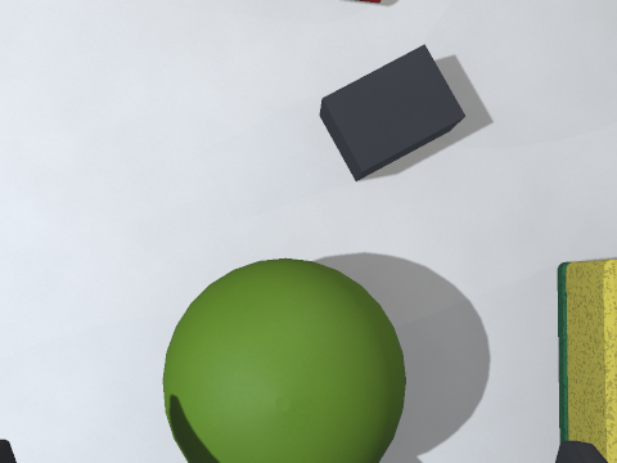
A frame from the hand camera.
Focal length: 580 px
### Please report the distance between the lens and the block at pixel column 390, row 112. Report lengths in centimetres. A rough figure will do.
19 cm

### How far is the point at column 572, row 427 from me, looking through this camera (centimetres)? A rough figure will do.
20 cm

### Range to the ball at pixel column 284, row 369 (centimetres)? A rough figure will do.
14 cm

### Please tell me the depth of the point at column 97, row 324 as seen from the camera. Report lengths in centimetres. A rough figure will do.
21 cm

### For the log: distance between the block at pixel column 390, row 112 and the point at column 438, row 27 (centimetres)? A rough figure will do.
5 cm

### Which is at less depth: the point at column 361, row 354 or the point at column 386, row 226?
the point at column 361, row 354

